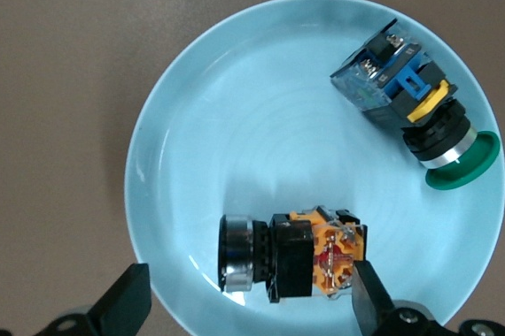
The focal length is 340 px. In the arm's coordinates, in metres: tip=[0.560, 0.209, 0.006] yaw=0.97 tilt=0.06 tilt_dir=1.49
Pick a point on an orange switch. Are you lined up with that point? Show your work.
Orange switch: at (291, 255)
Where the gripper would land: (253, 269)
Error right in the picture: about 0.017 m
Error up in the picture: about 0.013 m
Picture right, in the arm's axes = (cos(yaw), sin(yaw)) = (cos(0.97), sin(0.97)) = (0.565, 0.825)
Picture up, in the arm's axes = (-sin(yaw), cos(yaw)) = (-0.825, 0.565)
Move = error right * picture right + error up * picture up = 0.017 * (0.565, 0.825) + 0.013 * (-0.825, 0.565) = (-0.001, 0.021) m
Goal = tip + move = (0.560, 0.209) + (-0.001, 0.021) = (0.559, 0.230) m
Length of the move = sqrt((-0.001)^2 + 0.021^2) = 0.021 m
Lined up (within 0.02 m)? 0.021 >= 0.02, so no
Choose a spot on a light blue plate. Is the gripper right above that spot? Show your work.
Light blue plate: at (209, 144)
Where the gripper would land: (253, 269)
Error right in the picture: about -0.021 m
Error up in the picture: about 0.059 m
Picture right, in the arm's axes = (cos(yaw), sin(yaw)) = (cos(0.97), sin(0.97)) = (0.565, 0.825)
Picture up, in the arm's axes = (-sin(yaw), cos(yaw)) = (-0.825, 0.565)
Move = error right * picture right + error up * picture up = -0.021 * (0.565, 0.825) + 0.059 * (-0.825, 0.565) = (-0.061, 0.016) m
Goal = tip + move = (0.560, 0.209) + (-0.061, 0.016) = (0.499, 0.225) m
Length of the move = sqrt((-0.061)^2 + 0.016^2) = 0.063 m
Lined up (within 0.02 m)? 0.063 >= 0.02, so no
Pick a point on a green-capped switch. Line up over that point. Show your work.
Green-capped switch: at (413, 104)
Where the gripper would land: (253, 269)
Error right in the picture: about 0.072 m
Error up in the picture: about 0.077 m
Picture right, in the arm's axes = (cos(yaw), sin(yaw)) = (cos(0.97), sin(0.97)) = (0.565, 0.825)
Picture up, in the arm's axes = (-sin(yaw), cos(yaw)) = (-0.825, 0.565)
Move = error right * picture right + error up * picture up = 0.072 * (0.565, 0.825) + 0.077 * (-0.825, 0.565) = (-0.023, 0.103) m
Goal = tip + move = (0.560, 0.209) + (-0.023, 0.103) = (0.537, 0.312) m
Length of the move = sqrt((-0.023)^2 + 0.103^2) = 0.106 m
Lined up to begin with (within 0.02 m)? 0.106 >= 0.02, so no
